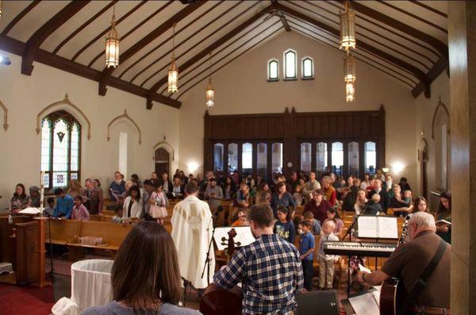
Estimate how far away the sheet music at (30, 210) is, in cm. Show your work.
Edge pixels: (18, 211), (40, 212)
Actual size ≈ 38.7 cm
Size in pixels = √((40 - 18)² + (212 - 211)²) = 22 px
Focal length ≈ 390 px
Depth = focal length · actual size / size in pixels = 390 · 38.7 / 22 = 686.0 cm
